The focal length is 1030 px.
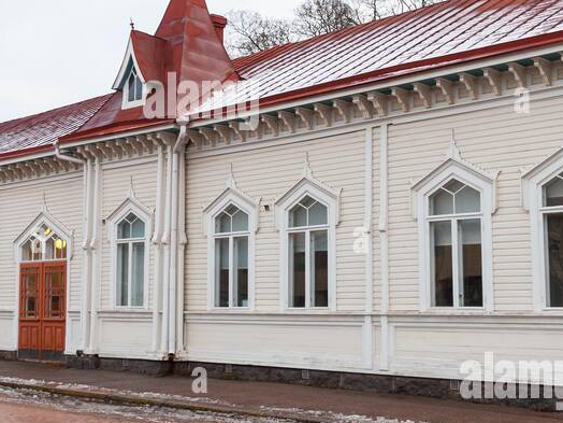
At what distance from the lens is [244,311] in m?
20.3

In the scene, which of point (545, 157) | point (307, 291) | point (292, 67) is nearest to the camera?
point (545, 157)

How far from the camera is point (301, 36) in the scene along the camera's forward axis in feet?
158

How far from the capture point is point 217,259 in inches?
832

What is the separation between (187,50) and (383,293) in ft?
28.4

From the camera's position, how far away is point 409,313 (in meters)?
17.3

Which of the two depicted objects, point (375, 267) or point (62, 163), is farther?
point (62, 163)

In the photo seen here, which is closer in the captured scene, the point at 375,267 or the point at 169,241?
the point at 375,267

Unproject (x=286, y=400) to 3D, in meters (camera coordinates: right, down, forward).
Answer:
(0.06, 2.92, 16.24)

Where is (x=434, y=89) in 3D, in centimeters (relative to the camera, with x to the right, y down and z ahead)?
(252, -202, 1722)

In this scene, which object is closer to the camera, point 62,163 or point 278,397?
point 278,397

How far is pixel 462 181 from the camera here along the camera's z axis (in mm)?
16824

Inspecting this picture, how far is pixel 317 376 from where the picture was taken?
18.7 metres

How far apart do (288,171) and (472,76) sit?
14.5ft

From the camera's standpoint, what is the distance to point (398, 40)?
67.9ft

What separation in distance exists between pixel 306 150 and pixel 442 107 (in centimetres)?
307

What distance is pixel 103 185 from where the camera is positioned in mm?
23554

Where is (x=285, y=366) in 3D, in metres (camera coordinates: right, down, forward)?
(0.05, 2.85, 19.34)

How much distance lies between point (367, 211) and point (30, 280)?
11043 millimetres

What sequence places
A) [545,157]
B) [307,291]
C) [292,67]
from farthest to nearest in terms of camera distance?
1. [292,67]
2. [307,291]
3. [545,157]

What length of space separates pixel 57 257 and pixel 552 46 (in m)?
14.0

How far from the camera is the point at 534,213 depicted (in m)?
15.9

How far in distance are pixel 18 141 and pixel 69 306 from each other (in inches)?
264
